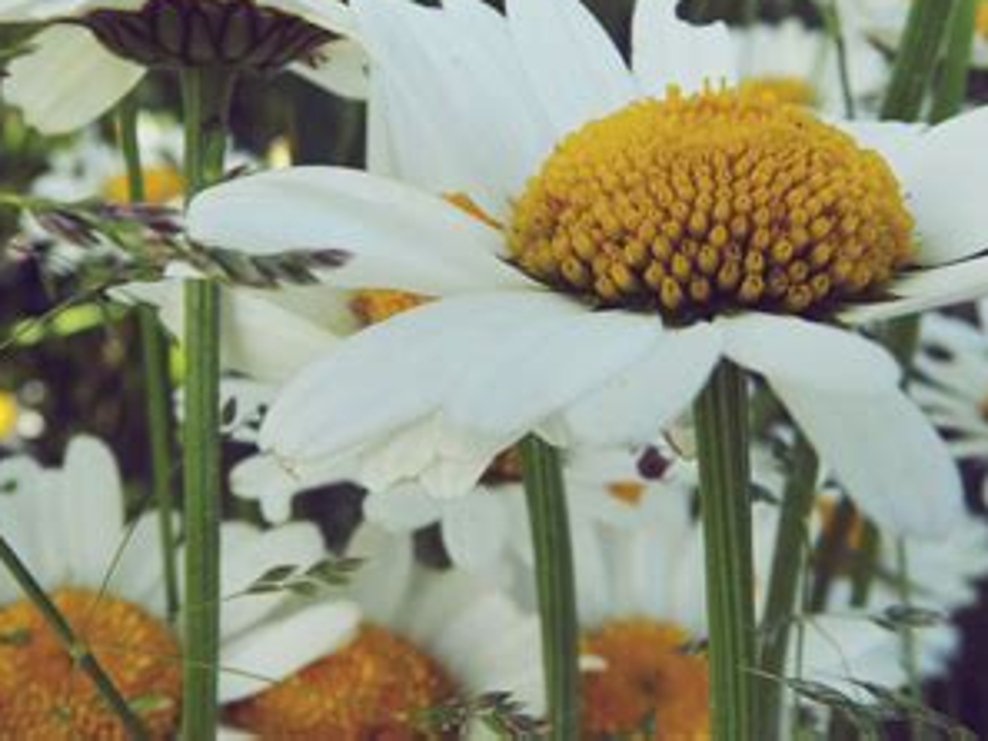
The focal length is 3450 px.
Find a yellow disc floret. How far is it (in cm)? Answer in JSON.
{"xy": [713, 211], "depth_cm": 17.2}
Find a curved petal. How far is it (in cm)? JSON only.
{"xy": [357, 230], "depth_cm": 16.4}
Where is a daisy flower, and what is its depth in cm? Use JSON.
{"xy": [680, 237], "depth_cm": 17.1}
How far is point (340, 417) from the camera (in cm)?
15.5
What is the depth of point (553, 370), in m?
0.151
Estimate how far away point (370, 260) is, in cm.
16.1
